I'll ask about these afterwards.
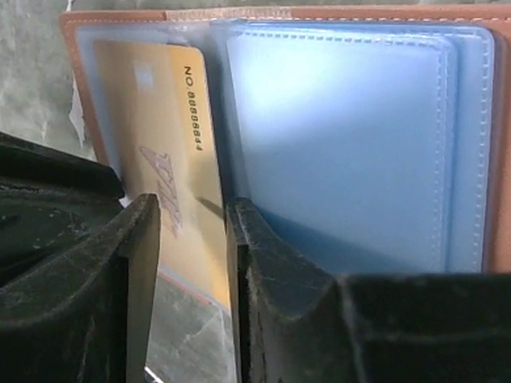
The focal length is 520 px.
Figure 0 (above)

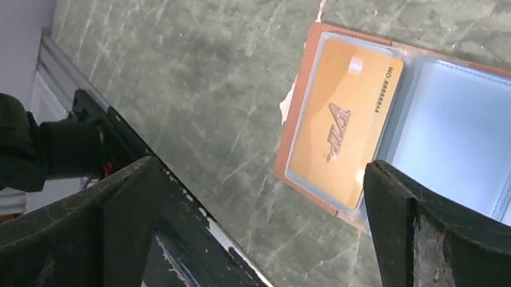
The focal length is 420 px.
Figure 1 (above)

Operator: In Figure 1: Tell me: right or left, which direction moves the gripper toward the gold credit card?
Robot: Right
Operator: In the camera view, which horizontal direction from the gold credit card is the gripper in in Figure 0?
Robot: Right
